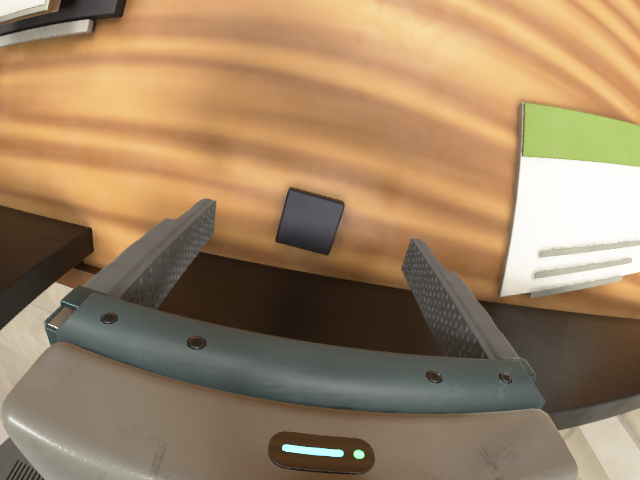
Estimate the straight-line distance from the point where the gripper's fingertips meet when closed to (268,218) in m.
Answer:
0.08

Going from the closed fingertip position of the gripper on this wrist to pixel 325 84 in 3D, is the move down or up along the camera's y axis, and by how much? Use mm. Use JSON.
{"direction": "up", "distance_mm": 121}

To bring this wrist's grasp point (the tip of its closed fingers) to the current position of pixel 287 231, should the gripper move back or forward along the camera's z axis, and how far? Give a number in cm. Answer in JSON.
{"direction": "forward", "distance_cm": 6.4}

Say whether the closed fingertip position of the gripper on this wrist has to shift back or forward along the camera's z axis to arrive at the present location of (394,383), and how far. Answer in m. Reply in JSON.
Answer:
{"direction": "back", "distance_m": 0.139}

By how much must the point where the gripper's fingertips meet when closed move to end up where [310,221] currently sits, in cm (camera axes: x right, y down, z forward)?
(-0.3, -1.3, 6.0)

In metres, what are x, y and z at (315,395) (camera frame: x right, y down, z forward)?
(-0.001, 0.032, 0.062)

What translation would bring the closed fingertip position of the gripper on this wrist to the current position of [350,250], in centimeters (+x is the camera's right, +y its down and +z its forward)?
(3.3, 1.2, 8.4)

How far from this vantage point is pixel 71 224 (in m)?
0.28

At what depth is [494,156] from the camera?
0.844 ft

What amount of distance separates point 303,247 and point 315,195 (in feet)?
0.15

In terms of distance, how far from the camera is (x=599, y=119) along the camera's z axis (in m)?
0.23

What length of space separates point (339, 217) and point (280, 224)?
1.96 inches

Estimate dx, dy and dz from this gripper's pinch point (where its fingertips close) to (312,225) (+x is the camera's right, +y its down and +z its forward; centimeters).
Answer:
(-0.1, -0.9, 6.2)

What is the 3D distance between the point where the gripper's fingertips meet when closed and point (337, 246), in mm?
85

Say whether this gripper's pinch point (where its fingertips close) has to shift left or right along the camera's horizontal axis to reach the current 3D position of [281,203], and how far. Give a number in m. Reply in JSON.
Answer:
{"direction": "left", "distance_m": 0.028}

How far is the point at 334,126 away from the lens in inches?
9.84

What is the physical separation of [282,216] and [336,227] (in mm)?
46

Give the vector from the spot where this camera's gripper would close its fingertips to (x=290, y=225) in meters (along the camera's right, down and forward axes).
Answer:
(-0.020, -0.009, 0.062)

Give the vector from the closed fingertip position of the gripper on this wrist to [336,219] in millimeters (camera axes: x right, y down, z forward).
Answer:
(19, -14, 60)

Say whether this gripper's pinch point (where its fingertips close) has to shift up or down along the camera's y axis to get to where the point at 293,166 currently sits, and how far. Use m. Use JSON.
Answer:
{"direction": "up", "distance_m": 0.058}
